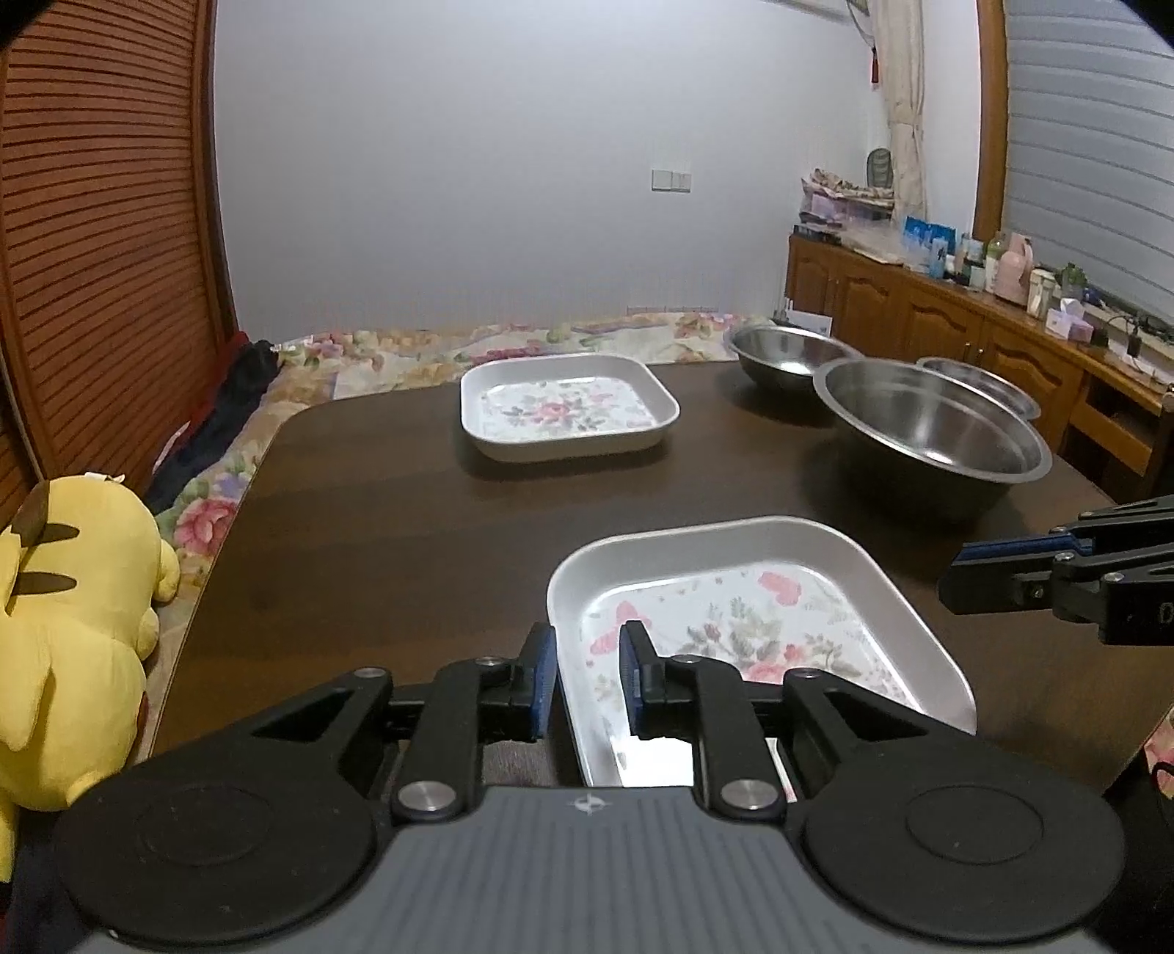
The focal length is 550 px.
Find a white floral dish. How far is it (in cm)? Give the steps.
Location: (556, 405)
Edge pixels: (462, 415), (673, 397)
Size in the image = √((673 − 462)² + (415 − 397)²) = 212 px
Physical size ≈ 14.9 cm
Distance from the camera = focal length × physical size ÷ size in the image = 550 × 14.9 ÷ 212 = 38.7 cm
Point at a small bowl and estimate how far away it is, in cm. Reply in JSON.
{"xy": [776, 349], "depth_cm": 46.8}
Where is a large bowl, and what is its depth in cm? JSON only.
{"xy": [1000, 389], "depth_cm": 39.6}
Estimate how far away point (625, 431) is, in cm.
33.7
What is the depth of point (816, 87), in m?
1.643
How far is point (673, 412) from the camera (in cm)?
36.5
